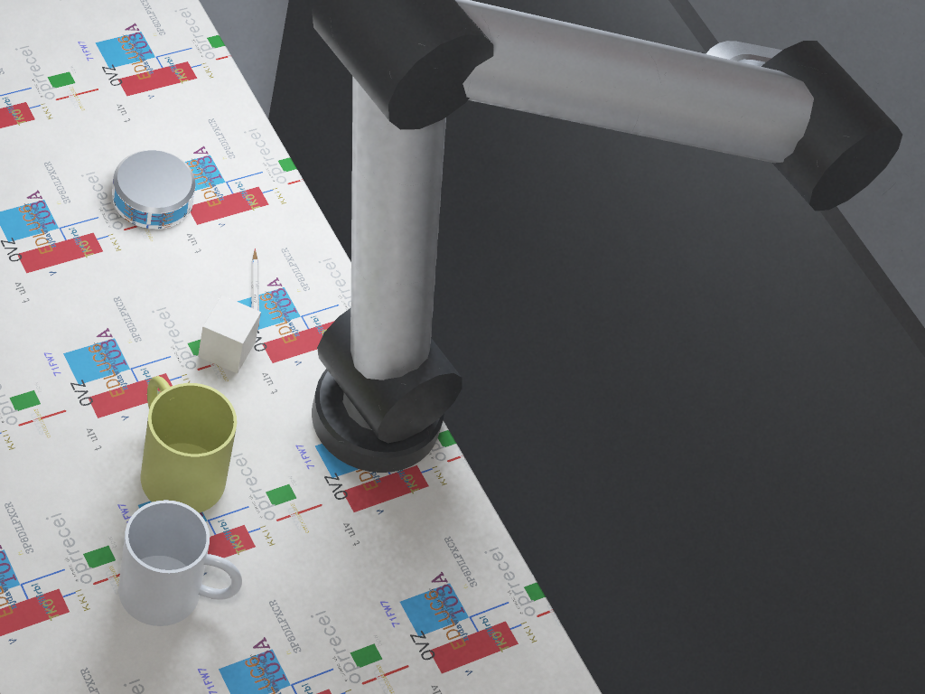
closest to lens, point (432,282) or the can at (153,189)	Point (432,282).
closest to lens, the mug at (168,548) or point (869,197)	The mug at (168,548).
closest to lens, the block at (228,334) or point (303,115)	The block at (228,334).
closest to lens, point (842,185) or the pencil at (255,282)	Point (842,185).
